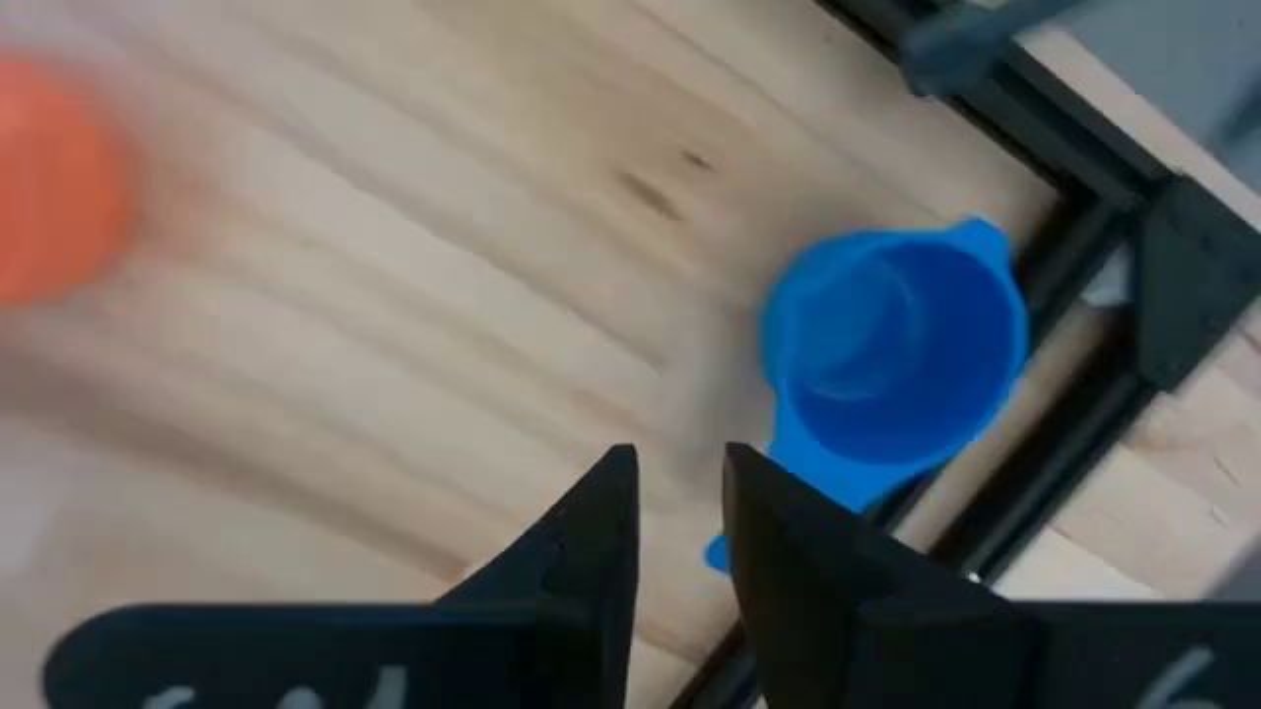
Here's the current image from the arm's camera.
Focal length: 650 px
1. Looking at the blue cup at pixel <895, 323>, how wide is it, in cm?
Looks like 8.3 cm.
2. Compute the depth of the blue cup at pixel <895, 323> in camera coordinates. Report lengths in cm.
24.8 cm from the camera.
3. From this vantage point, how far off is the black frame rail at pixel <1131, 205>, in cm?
Estimated at 22.9 cm.
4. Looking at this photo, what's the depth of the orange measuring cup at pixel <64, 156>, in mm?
Around 215 mm.
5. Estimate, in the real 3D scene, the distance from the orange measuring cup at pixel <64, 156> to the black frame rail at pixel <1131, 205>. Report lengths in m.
~0.372 m
